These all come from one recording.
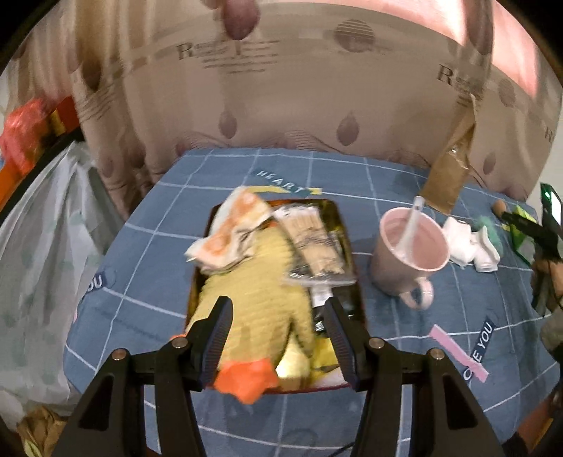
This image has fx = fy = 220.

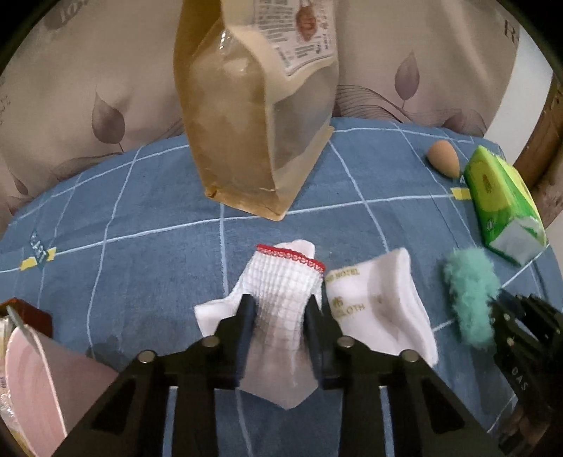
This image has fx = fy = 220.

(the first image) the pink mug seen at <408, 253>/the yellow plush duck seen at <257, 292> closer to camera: yellow plush duck
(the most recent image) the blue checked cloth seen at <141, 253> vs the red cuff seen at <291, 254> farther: blue checked cloth
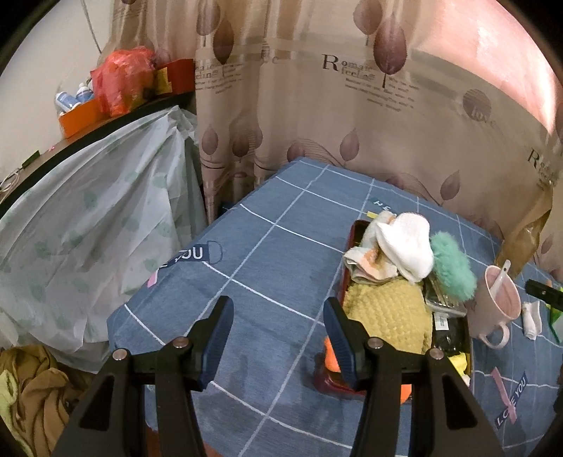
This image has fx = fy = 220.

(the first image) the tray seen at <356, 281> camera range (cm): 20.7
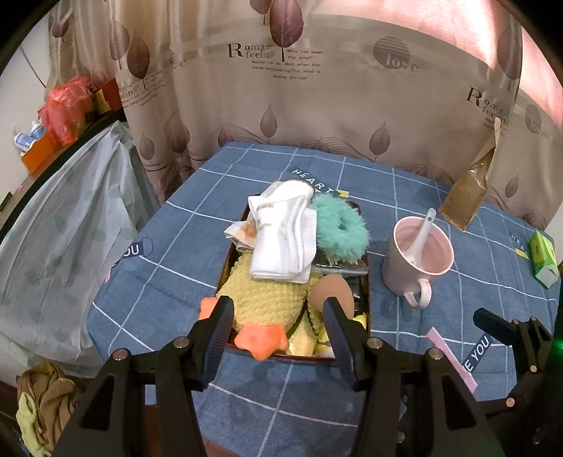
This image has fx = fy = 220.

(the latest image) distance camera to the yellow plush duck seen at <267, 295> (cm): 20.4
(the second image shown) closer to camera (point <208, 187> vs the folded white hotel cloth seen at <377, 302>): folded white hotel cloth seen at <377, 302>
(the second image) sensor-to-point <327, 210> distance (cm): 17.5
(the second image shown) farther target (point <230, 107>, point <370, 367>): point <230, 107>
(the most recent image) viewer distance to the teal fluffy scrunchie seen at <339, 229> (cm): 22.9
